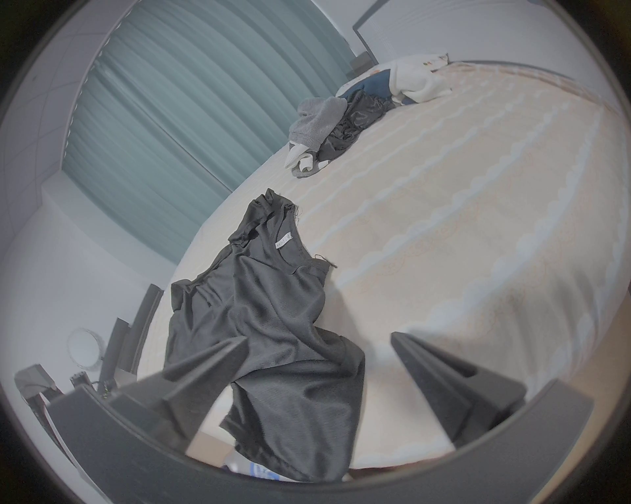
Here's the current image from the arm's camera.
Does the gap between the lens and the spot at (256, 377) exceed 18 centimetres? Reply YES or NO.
NO.

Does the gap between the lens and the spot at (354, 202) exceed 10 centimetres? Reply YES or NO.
YES.

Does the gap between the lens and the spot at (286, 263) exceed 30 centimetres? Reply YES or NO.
NO.

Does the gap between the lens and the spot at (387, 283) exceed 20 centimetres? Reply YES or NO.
NO.

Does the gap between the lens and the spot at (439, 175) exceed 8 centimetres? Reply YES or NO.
YES.

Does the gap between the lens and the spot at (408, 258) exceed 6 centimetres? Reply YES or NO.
YES.

